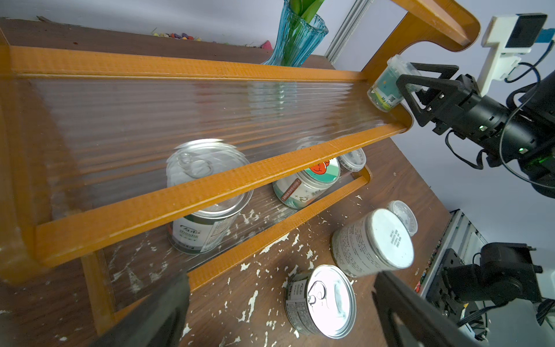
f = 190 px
**Now determine: pixel (83, 68) or pixel (423, 286), which is farther from the camera?**
pixel (423, 286)

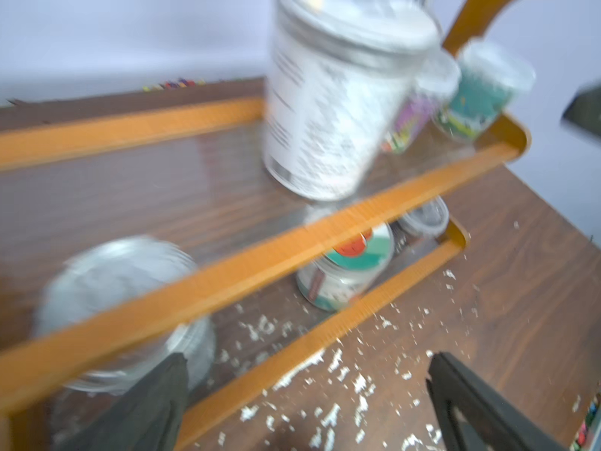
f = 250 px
**Now determine: pixel (380, 401) or pixel (556, 228), which is farther from the camera?**
pixel (556, 228)

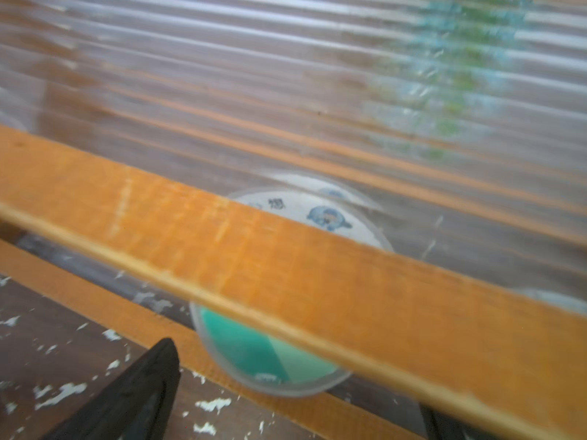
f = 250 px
**Now determine: pixel (160, 358) or pixel (70, 164), which is farther from the camera?**
pixel (160, 358)

